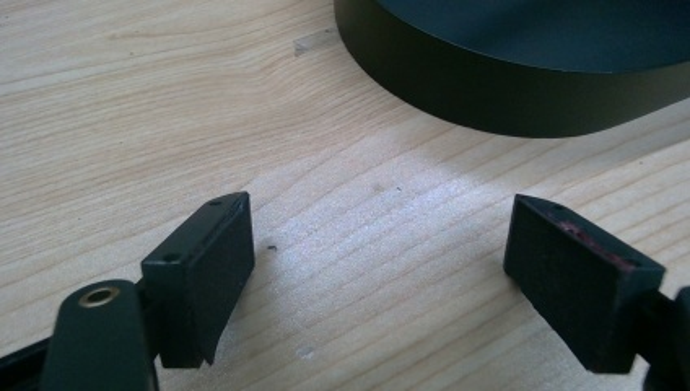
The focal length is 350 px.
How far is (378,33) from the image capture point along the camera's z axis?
0.421 ft

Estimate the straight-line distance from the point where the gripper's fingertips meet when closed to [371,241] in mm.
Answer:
8

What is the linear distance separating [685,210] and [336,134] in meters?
0.12

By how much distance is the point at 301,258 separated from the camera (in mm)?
112

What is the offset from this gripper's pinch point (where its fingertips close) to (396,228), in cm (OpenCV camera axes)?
(0.7, 0.3, 0.4)

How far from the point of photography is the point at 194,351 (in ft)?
0.21

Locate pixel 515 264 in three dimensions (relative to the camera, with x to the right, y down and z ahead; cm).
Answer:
(4.5, 1.8, 9.3)

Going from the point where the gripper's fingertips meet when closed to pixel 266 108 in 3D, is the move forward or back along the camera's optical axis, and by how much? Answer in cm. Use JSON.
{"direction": "forward", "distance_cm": 2.6}

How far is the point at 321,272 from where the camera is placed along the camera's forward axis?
0.362ft

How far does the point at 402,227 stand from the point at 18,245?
0.404 feet

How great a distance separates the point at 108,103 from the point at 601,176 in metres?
0.19

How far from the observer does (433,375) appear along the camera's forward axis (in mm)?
98

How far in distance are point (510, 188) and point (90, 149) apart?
0.495ft

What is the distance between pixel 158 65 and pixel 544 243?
0.513ft

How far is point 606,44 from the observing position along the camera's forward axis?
0.15 meters

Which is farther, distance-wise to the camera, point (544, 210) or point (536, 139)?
point (536, 139)

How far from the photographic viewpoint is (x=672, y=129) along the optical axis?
0.428 feet

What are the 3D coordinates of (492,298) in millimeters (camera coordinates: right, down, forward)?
(45, 31, 107)

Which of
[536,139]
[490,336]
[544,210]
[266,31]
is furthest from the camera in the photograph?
[266,31]

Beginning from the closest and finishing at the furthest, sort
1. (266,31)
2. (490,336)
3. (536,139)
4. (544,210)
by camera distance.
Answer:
(544,210)
(490,336)
(536,139)
(266,31)

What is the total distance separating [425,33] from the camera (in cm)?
11.4

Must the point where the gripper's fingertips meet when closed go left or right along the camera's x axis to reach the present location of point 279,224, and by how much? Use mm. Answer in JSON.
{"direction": "left", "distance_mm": 31}

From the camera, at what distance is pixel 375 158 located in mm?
129

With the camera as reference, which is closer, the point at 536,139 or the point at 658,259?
the point at 658,259

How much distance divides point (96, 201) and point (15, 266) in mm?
29

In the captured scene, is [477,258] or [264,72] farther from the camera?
[264,72]

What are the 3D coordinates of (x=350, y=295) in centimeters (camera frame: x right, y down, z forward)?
(0.2, 3.0, 10.7)
